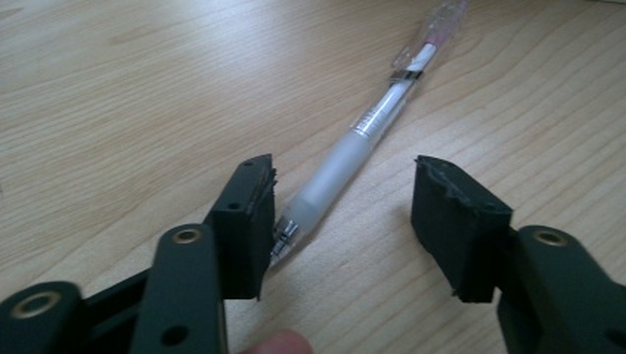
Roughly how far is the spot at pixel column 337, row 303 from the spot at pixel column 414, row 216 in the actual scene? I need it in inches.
Straight-line distance, the spot at pixel column 337, row 303 to the spot at pixel column 414, row 216: 1.5in.

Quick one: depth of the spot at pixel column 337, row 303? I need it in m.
The spot at pixel column 337, row 303 has a depth from the camera of 0.097m.

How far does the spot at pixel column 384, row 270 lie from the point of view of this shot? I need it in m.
From where the picture was taken, the spot at pixel column 384, row 270 is about 0.101m away.

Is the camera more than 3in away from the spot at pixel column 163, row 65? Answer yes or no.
Yes

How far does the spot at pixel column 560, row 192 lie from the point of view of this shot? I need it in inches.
Along the camera's viewing axis, the spot at pixel column 560, row 192 is 4.4in out.

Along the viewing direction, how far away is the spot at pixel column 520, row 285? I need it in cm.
The depth of the spot at pixel column 520, row 285 is 6.2cm.

